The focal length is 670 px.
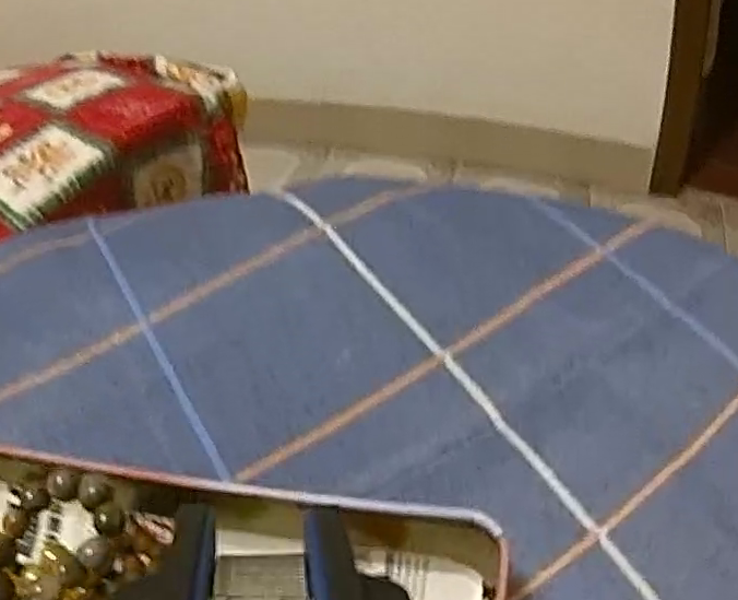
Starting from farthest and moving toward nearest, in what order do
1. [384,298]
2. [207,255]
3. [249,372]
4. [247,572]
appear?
[207,255] > [384,298] > [249,372] > [247,572]

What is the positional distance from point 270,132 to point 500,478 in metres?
1.430

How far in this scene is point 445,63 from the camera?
4.296 feet

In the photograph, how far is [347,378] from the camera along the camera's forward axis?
25.1cm

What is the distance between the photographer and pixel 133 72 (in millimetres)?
552

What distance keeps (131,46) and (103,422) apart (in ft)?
4.821

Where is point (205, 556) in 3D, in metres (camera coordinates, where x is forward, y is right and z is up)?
(0.097, -0.025, -0.040)

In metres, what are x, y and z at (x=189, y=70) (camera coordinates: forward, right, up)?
(0.545, -0.149, 0.203)

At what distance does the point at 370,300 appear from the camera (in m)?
0.276

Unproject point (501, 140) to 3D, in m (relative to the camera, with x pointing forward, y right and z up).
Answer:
(1.392, 0.290, 0.340)

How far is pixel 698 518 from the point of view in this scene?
0.195 metres

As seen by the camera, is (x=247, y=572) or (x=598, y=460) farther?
(x=598, y=460)

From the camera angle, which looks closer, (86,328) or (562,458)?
(562,458)

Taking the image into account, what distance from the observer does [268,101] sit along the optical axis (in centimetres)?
149.2

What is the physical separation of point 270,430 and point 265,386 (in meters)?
0.020

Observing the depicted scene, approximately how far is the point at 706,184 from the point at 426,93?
66.9 cm

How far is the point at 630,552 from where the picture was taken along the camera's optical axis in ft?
0.630

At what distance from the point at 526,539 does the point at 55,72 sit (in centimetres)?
60.0

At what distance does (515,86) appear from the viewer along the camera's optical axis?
51.20 inches

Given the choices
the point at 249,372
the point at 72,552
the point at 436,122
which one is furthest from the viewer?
the point at 436,122

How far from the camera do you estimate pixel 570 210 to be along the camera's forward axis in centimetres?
30.4

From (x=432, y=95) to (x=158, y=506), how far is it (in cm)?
129.8

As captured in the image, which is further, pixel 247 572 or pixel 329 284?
pixel 329 284
